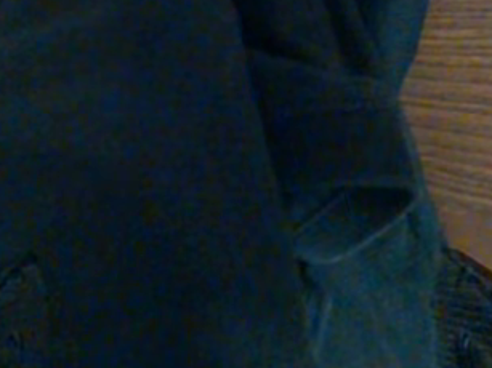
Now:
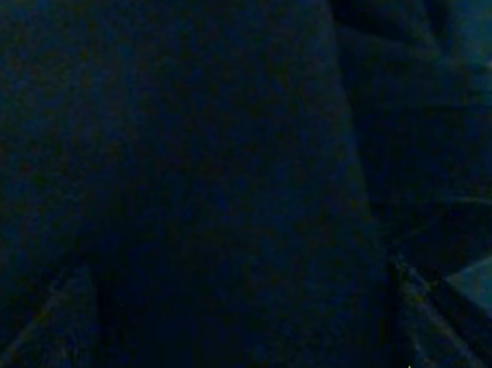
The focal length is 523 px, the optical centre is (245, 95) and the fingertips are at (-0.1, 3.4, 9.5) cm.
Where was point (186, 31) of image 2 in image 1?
[131, 63]
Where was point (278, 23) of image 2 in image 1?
[201, 54]
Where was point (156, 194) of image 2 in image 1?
[113, 193]
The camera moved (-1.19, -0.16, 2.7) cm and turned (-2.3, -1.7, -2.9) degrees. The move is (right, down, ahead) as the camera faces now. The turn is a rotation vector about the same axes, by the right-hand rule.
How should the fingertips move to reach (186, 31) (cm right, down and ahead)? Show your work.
Match in image 1: (131, 63)
Lens distortion: small
Without the rotation = (131, 63) rotated by (2.3, 1.7, 2.9) degrees = (149, 37)
Shift in x = 149 - 186 = -37 px
Pixels from centre = 149 - 245 = -96 px
Depth = (focal length * move right - pixels from centre * move ahead) / shift = (523 * (-1.19) - (-96) * 2.7) / (-37) = (-622.37 - (-259.2)) / (-37) = -363.17 / (-37) = 9.8 cm
Right of the camera = (x - centre x) * depth / focal length = (186 - 245) * 9.8 / 523 = -1.1 cm
Down from the camera = (y - centre y) * depth / focal length = (31 - 95) * 9.8 / 523 = -1.2 cm
From the fingertips = (right, down, depth) - fingertips = (-1.1, -1.2, 9.8) - (-0.1, 3.4, 9.5) = (-1.0, -4.6, 0.3) cm
Between the fingers? no
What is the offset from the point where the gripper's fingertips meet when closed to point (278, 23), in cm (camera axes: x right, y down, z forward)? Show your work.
Match in image 1: (201, 54)
Lens distortion: small
Without the rotation = (201, 54) rotated by (2.3, 1.7, 2.9) degrees = (219, 31)
Shift in x = 219 - 278 = -59 px
Pixels from centre = 219 - 245 = -26 px
Depth = (focal length * move right - pixels from centre * move ahead) / shift = (523 * (-1.19) - (-26) * 2.7) / (-59) = (-622.37 - (-70.2)) / (-59) = -552.17 / (-59) = 9.4 cm
Right of the camera = (x - centre x) * depth / focal length = (278 - 245) * 9.4 / 523 = 0.6 cm
Down from the camera = (y - centre y) * depth / focal length = (23 - 95) * 9.4 / 523 = -1.3 cm
From the fingertips = (right, down, depth) - fingertips = (0.6, -1.3, 9.4) - (-0.1, 3.4, 9.5) = (0.7, -4.7, -0.1) cm
Between the fingers? no
